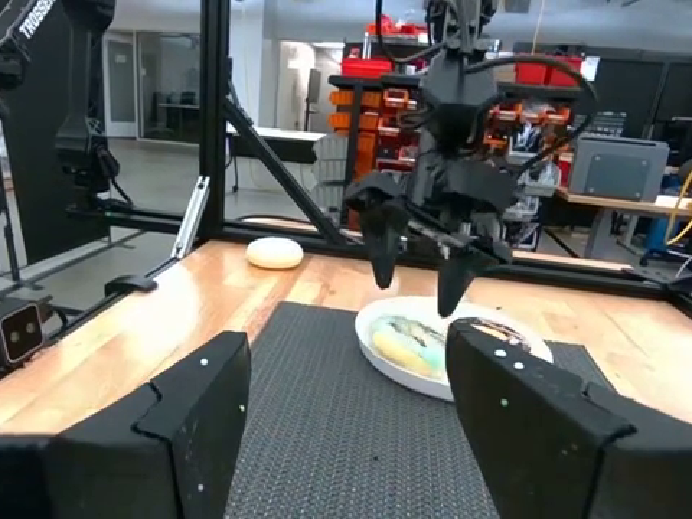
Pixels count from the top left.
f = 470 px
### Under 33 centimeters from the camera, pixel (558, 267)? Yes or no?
No

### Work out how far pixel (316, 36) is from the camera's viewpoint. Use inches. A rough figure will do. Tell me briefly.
Pixel (316, 36) lies at roughly 164 inches from the camera.

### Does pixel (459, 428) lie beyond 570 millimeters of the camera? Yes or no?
No

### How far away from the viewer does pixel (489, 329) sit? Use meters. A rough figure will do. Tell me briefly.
In this image, the depth of pixel (489, 329) is roughly 0.52 meters.

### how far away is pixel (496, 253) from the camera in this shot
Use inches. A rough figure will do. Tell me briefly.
Pixel (496, 253) has a depth from the camera of 19 inches.

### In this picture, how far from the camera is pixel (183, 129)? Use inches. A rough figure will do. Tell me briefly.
The camera sees pixel (183, 129) at a depth of 178 inches.

